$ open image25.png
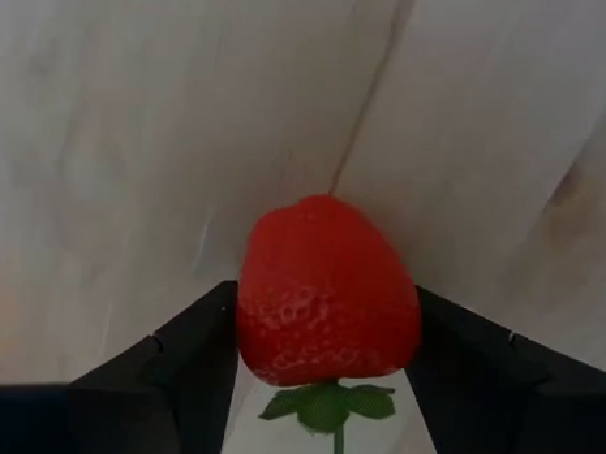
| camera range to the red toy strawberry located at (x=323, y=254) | 3.3 inches |
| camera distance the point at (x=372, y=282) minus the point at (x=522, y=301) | -1.1 inches |
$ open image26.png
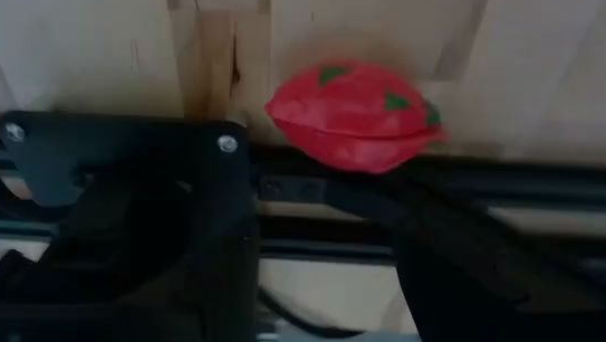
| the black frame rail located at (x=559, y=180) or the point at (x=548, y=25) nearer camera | the point at (x=548, y=25) |
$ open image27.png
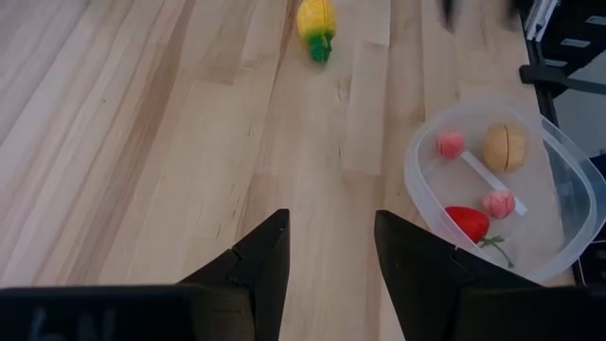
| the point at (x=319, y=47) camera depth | 14.7 inches |
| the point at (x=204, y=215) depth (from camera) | 11.8 inches |
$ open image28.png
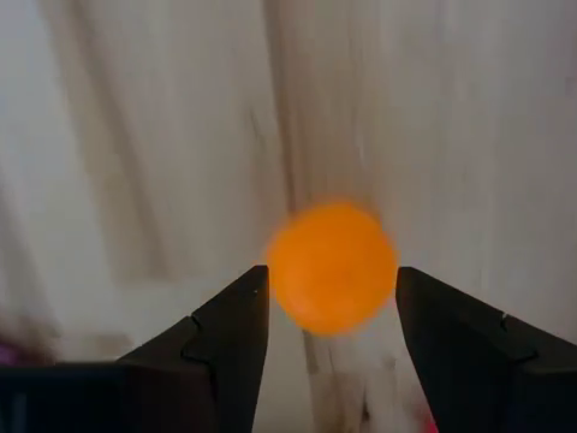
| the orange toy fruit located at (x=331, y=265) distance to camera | 5.8 inches |
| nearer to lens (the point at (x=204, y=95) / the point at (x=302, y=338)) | the point at (x=204, y=95) |
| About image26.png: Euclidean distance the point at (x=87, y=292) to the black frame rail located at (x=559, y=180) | 9.4 inches |
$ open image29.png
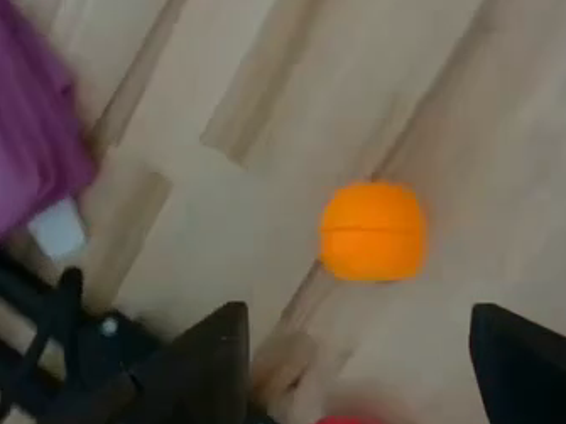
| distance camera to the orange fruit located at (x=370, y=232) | 9.8 inches |
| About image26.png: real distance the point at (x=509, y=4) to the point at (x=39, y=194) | 10.1 inches |
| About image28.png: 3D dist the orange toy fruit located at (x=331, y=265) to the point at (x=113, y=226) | 4.6 inches |
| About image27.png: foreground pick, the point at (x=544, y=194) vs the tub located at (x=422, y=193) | the tub located at (x=422, y=193) |
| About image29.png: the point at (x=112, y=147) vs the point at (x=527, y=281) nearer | the point at (x=527, y=281) |
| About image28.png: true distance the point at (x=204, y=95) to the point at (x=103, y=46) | 2.0 inches |
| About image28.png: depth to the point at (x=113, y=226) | 7.8 inches |
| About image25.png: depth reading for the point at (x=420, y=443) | 5.0 inches |
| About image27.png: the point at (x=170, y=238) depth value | 11.4 inches |
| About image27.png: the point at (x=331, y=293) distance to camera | 11.1 inches |
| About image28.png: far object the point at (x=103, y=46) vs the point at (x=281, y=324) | the point at (x=281, y=324) |
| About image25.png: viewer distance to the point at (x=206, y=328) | 3.0 inches |
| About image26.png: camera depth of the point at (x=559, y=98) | 7.3 inches |
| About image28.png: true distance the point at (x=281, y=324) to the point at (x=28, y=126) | 6.2 inches |
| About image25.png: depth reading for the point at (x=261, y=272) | 3.4 inches |
